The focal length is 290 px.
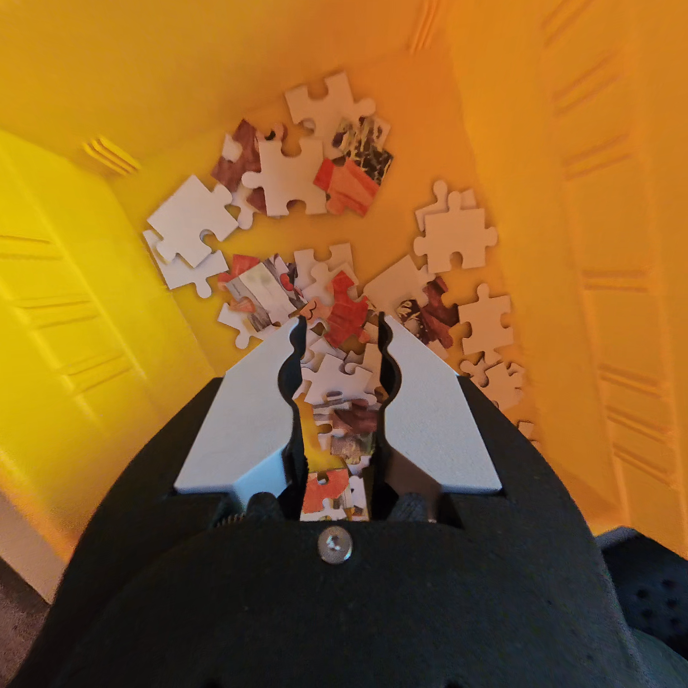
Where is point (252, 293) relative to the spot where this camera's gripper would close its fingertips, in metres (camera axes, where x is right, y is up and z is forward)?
(-0.050, 0.014, 0.007)

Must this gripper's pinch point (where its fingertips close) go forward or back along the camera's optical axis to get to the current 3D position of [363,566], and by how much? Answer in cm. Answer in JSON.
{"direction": "back", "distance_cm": 10.5}

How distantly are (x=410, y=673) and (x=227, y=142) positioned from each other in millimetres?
190

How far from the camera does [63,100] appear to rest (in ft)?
0.329

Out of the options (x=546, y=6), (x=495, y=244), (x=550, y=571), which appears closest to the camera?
(x=550, y=571)

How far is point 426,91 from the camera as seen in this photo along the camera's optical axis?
147mm

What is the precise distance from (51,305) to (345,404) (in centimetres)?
13.7

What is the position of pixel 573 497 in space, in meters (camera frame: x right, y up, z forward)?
(0.141, -0.094, 0.177)

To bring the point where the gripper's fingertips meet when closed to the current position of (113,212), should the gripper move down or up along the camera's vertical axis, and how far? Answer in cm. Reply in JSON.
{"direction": "up", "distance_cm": 5.0}

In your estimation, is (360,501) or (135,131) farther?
(360,501)

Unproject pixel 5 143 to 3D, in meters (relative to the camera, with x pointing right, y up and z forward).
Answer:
(-0.119, 0.070, 0.101)

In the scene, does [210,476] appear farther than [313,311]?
No

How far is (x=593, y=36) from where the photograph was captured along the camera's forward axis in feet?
0.301

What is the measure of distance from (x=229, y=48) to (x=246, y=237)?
0.238ft

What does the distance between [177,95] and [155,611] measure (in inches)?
6.49

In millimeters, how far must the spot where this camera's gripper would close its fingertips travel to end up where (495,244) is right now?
98

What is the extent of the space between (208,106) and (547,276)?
17.9 cm

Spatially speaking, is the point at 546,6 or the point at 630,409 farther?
the point at 630,409

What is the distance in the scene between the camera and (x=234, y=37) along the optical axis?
4.13 inches

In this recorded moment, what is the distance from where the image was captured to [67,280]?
105 mm

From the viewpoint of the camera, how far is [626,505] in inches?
6.22

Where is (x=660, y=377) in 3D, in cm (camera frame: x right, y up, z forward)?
(12.6, -1.3, 11.5)

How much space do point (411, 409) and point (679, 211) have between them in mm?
105

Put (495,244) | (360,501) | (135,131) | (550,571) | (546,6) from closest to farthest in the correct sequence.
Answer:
(550,571) < (546,6) < (135,131) < (495,244) < (360,501)

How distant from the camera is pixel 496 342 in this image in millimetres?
181

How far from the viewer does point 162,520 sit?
58 mm

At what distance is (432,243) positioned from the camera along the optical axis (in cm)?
16.3
